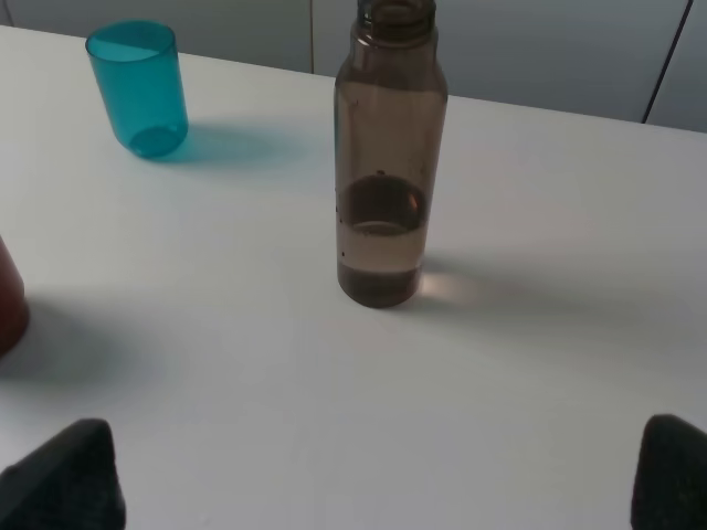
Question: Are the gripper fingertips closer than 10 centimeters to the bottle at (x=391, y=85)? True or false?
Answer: False

